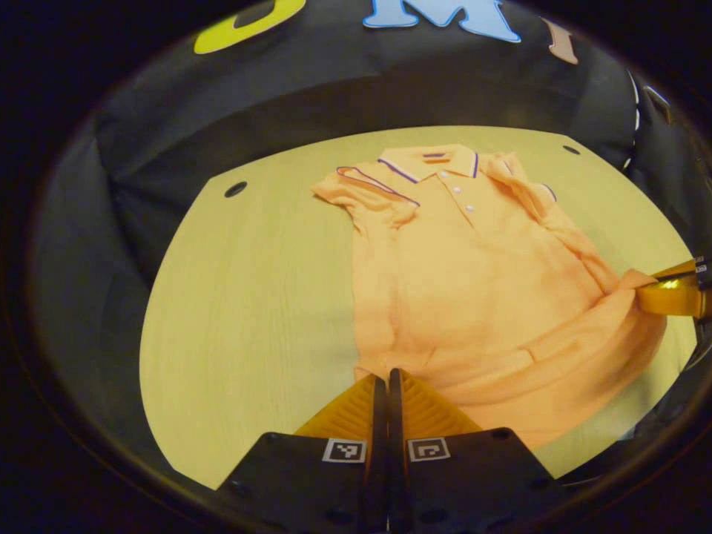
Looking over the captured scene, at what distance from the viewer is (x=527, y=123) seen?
447 mm

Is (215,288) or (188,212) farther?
(188,212)

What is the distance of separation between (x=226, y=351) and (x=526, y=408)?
12.13 inches

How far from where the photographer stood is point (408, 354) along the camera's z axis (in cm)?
18.8

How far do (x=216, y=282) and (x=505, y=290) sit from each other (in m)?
0.359

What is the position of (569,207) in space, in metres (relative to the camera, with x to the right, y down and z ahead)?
(0.342, -0.116, 0.256)

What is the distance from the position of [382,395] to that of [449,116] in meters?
0.681

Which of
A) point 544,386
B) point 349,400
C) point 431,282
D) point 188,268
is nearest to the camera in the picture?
point 349,400

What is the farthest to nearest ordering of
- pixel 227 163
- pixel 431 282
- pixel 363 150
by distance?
pixel 227 163
pixel 363 150
pixel 431 282

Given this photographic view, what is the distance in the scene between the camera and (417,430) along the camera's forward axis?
75mm

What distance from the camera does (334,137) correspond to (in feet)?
1.701

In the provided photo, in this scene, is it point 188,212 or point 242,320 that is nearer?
point 242,320

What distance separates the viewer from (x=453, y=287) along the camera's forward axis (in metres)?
0.218

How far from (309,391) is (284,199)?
1.088 ft

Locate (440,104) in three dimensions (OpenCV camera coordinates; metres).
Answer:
(0.194, -0.474, 0.441)

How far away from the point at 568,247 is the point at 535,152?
1.168 ft

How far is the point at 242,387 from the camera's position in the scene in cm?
19.8

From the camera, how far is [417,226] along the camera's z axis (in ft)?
0.905

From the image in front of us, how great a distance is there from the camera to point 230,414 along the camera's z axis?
0.586 ft

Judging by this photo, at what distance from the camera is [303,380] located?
0.195m

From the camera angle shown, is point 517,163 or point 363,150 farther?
point 363,150

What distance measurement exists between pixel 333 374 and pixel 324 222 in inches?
8.62

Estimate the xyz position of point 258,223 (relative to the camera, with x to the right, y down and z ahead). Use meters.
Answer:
(-0.158, -0.079, 0.354)
